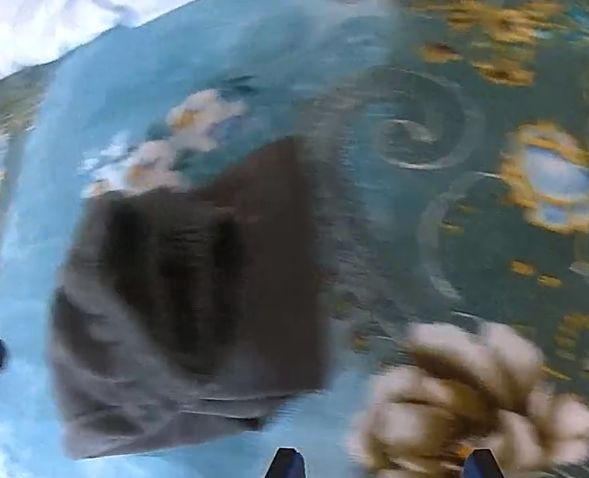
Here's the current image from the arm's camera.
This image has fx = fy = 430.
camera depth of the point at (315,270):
299mm
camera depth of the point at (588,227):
230mm
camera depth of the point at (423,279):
271mm
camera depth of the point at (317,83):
354mm
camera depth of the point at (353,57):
345mm
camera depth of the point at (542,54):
276mm
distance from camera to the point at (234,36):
425mm
